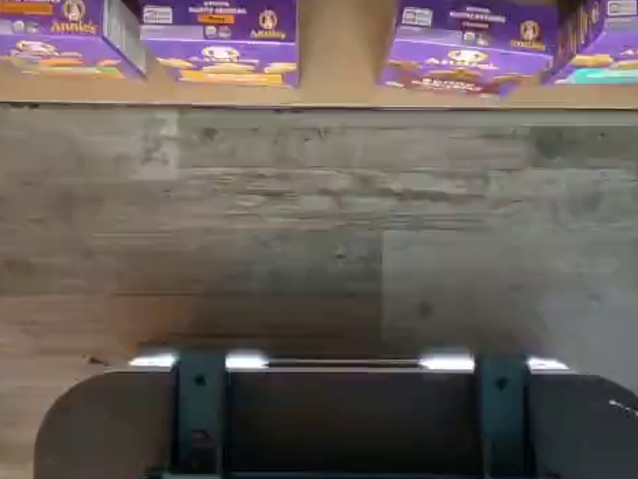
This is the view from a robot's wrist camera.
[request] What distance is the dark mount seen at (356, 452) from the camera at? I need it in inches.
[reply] The camera is 26.1in from the dark mount seen at (356, 452).
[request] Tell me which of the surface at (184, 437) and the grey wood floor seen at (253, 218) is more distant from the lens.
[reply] That would be the grey wood floor seen at (253, 218).
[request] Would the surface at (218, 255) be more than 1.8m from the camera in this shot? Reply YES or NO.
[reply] NO
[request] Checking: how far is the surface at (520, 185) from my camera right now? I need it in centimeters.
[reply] 99.8cm, roughly.
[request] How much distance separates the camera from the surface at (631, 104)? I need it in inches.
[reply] Depth: 37.5in.
